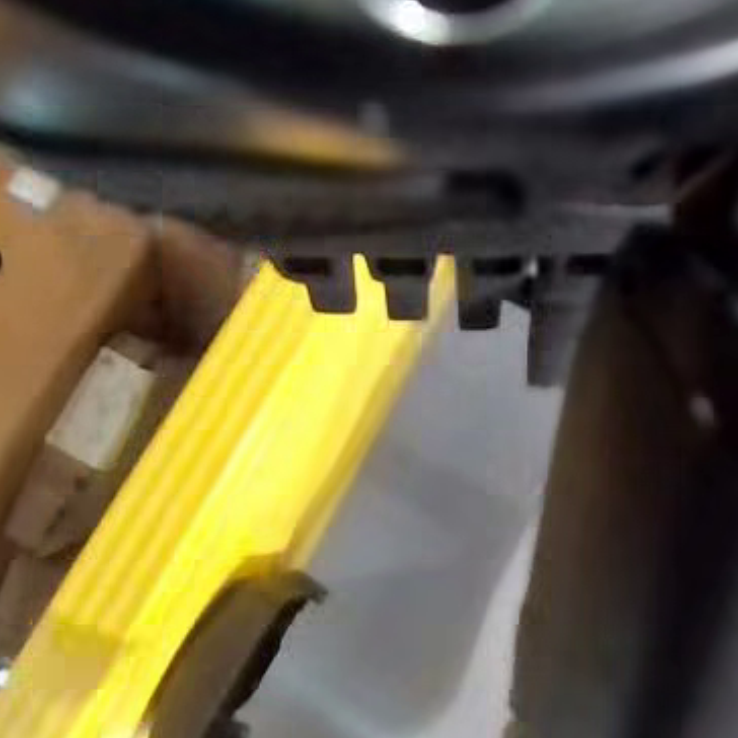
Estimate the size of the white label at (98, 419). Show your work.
True size ≈ 9.3 cm
Opposite edges: (75, 459), (132, 363)
Apparent size = sqrt((132 - 75)^2 + (459 - 363)^2) = 112 px
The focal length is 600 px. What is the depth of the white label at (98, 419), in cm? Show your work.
Distance from the camera = focal length * true size / apparent size = 600 * 9.3 / 112 = 49.8 cm
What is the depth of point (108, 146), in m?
0.061
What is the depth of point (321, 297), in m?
0.129
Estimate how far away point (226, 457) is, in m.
0.317
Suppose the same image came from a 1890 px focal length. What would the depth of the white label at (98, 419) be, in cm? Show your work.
Distance from the camera = focal length * true size / apparent size = 1890 * 9.3 / 112 = 156.9 cm
